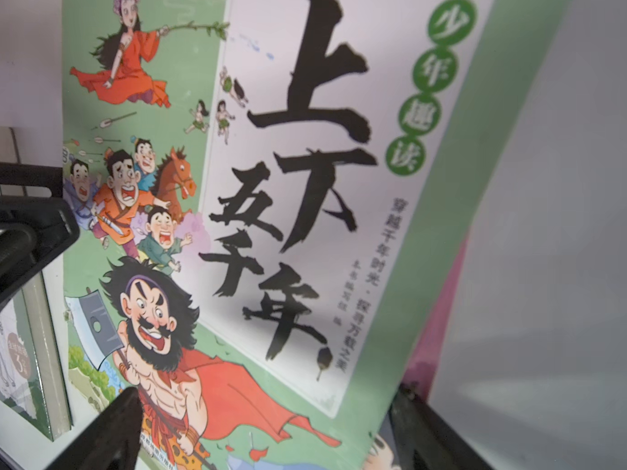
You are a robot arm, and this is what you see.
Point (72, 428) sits 20.7 cm from the camera.
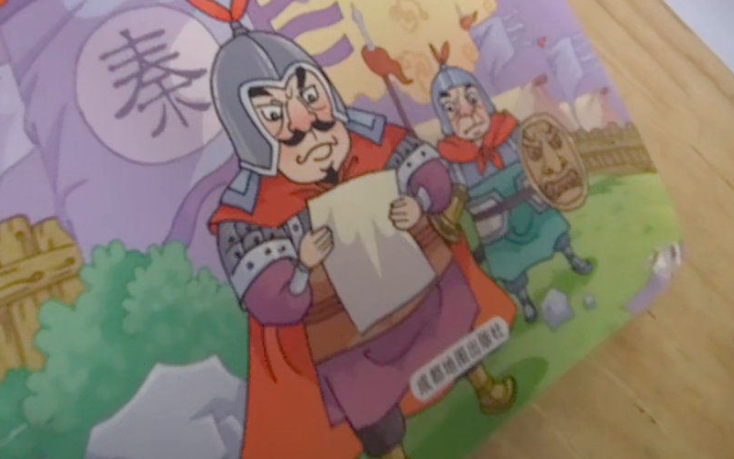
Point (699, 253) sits 20.7 cm from the camera.
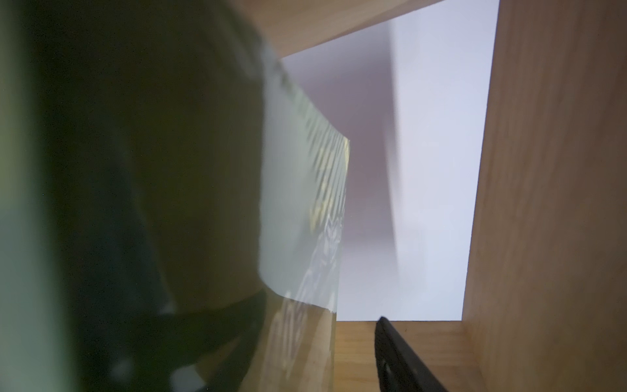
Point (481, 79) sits 30.3 cm from the camera.
